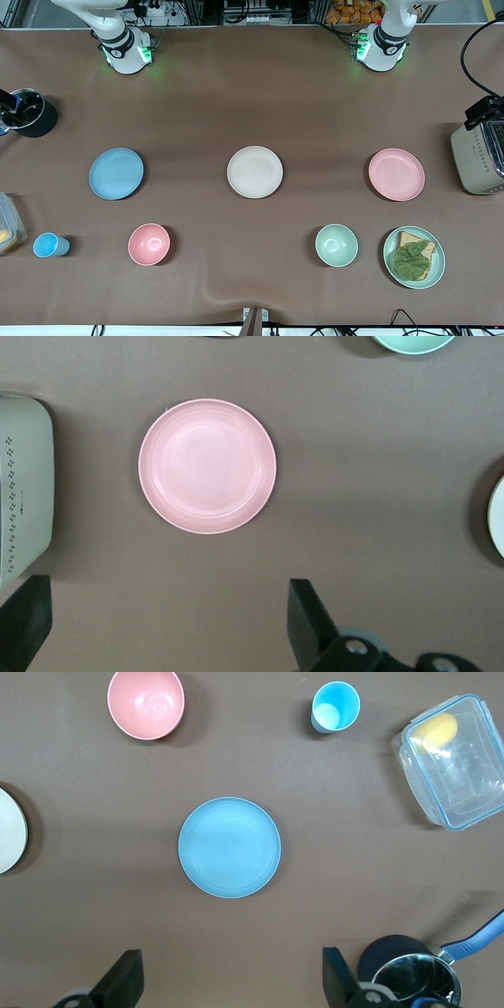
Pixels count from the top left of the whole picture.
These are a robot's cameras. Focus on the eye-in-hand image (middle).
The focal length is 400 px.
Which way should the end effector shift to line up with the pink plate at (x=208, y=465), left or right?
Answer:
right
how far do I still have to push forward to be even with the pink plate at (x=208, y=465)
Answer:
44 cm
